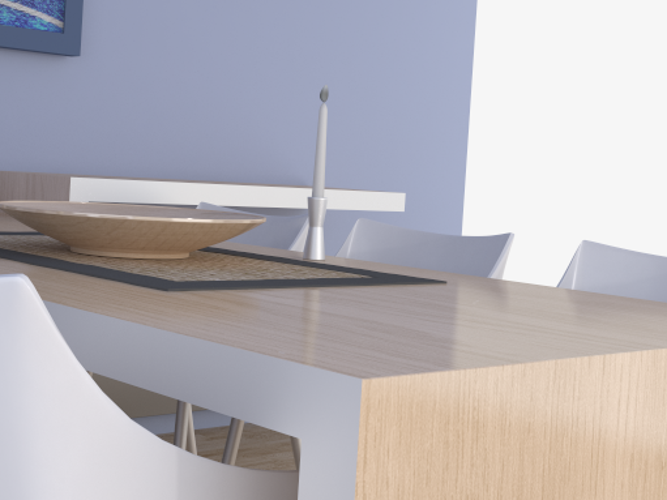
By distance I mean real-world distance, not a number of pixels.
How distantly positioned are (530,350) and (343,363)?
10.4 inches

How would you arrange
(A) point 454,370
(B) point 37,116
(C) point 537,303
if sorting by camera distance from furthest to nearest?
(B) point 37,116 > (C) point 537,303 > (A) point 454,370

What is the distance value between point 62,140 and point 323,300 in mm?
2056

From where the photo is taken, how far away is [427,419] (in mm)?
1065

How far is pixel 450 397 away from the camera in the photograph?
1.09 meters

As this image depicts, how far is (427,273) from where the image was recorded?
2159 millimetres

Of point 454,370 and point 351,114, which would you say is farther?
point 351,114

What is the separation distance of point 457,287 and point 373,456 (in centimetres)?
92

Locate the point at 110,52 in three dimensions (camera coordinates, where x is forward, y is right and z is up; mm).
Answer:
(3522, -690, 611)

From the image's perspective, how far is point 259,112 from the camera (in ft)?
13.1

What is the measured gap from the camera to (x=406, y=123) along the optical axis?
4520 millimetres

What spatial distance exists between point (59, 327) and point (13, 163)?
82.7 inches

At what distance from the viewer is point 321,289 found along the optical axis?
1.74m

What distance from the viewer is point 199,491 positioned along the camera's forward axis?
1.09 meters

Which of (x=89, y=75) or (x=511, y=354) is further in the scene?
(x=89, y=75)

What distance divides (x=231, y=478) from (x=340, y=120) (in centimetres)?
322

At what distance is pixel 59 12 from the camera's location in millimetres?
3303

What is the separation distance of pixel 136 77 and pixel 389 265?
5.29 ft

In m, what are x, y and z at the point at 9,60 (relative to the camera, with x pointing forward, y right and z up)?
(3.28, -0.94, 0.55)

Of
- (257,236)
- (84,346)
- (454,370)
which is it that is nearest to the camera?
(454,370)

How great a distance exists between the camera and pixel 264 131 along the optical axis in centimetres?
400

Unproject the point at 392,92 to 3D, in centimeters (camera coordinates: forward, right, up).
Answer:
(445, 22, 60)

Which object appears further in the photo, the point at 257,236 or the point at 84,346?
the point at 257,236
